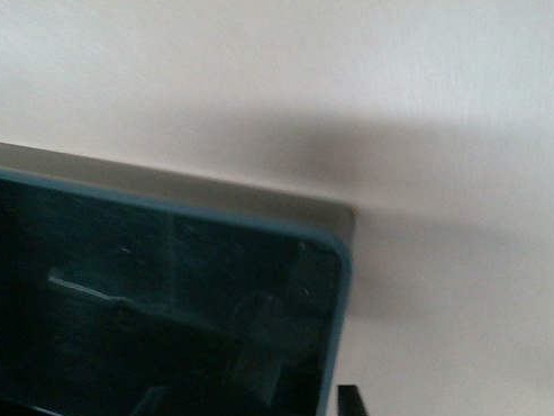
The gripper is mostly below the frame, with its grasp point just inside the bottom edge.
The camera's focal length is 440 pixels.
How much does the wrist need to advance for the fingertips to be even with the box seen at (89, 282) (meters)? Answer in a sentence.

Projected onto the approach axis, the distance from the fingertips to the box seen at (89, 282) comes to 0.156 m.

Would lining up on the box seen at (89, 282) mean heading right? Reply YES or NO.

NO

